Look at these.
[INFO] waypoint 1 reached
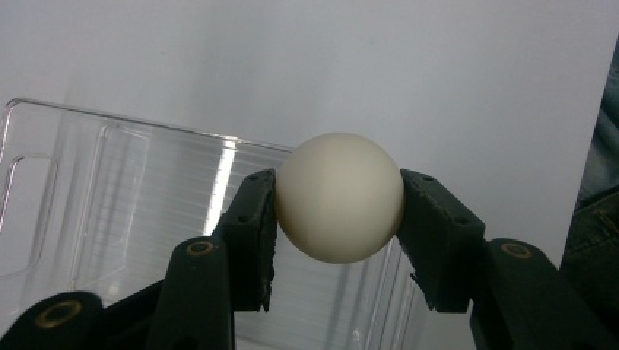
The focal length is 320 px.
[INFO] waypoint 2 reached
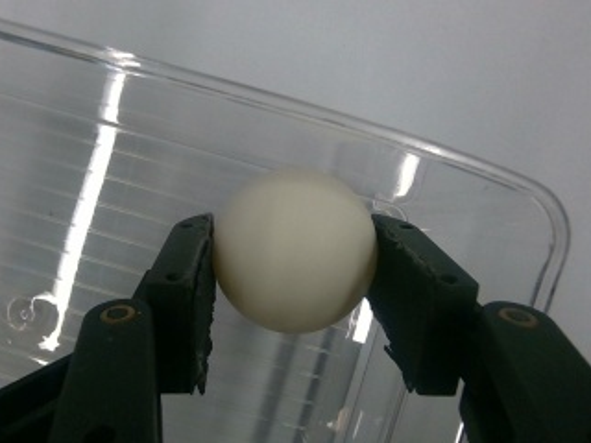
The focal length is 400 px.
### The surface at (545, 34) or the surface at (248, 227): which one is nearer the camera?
surface at (248, 227)

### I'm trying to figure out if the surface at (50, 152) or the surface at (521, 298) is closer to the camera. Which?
surface at (50, 152)

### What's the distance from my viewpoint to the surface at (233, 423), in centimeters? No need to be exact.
16

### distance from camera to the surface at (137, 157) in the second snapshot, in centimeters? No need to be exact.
15

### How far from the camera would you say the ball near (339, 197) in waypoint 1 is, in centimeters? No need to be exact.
8

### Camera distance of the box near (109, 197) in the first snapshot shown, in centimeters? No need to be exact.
27

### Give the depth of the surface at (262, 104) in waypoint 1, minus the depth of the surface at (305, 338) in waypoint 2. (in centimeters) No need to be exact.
10

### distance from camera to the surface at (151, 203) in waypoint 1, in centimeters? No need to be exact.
27

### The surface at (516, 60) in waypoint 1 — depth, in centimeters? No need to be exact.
24

